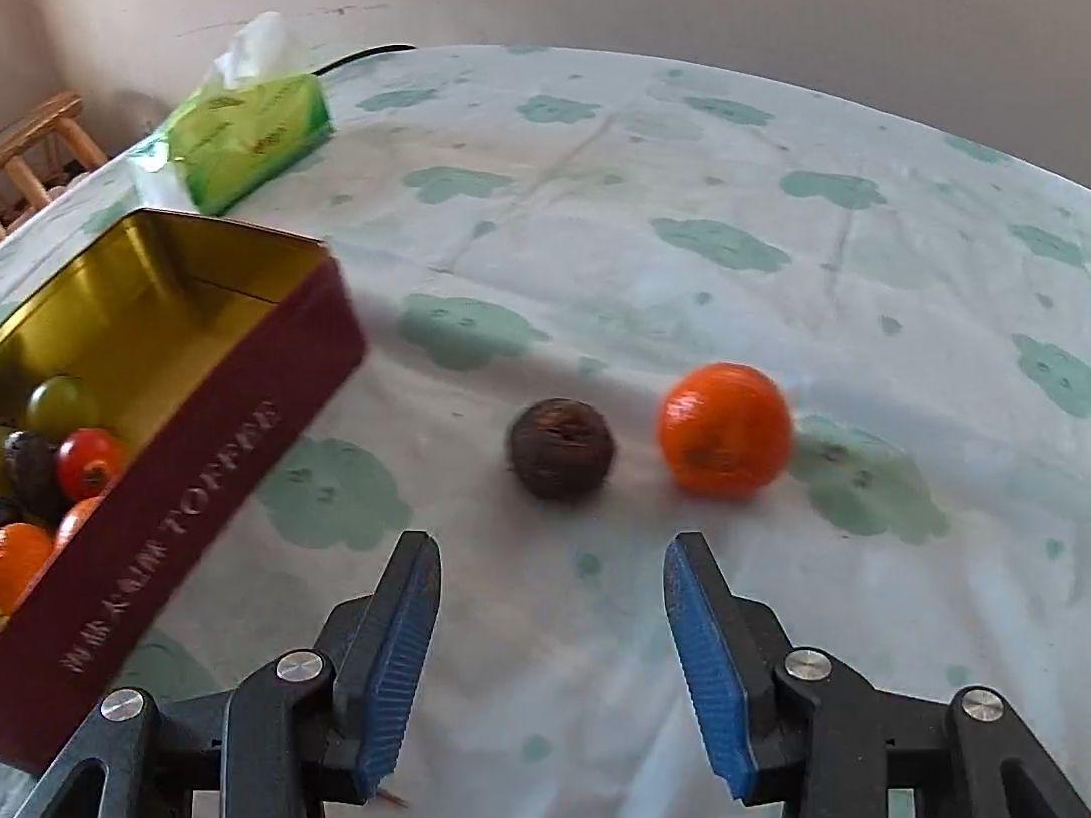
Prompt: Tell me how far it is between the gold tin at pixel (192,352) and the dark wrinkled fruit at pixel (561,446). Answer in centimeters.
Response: Best guess: 19.5 centimeters.

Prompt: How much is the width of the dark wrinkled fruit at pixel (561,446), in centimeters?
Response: The dark wrinkled fruit at pixel (561,446): about 3.6 centimeters.

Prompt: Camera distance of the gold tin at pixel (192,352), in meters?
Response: Its depth is about 0.265 meters.

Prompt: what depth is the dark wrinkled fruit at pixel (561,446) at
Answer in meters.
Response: I'd say 0.191 meters.

